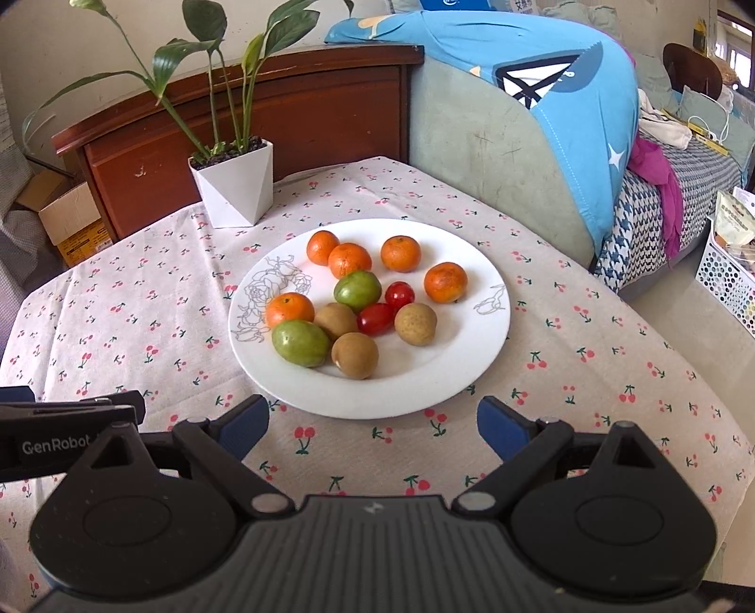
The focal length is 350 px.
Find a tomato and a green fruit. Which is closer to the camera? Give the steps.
Tomato: pixel (376, 318), depth ≈ 22.9 cm
Green fruit: pixel (302, 343), depth ≈ 20.3 cm
Compare the depths: 20.3 < 22.9
Closer to the camera: green fruit
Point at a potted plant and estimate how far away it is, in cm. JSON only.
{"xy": [231, 175], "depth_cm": 31.8}
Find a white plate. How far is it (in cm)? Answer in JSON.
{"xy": [413, 379], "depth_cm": 20.4}
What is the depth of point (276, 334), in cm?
20.8
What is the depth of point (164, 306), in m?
0.28
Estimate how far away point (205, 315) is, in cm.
26.6
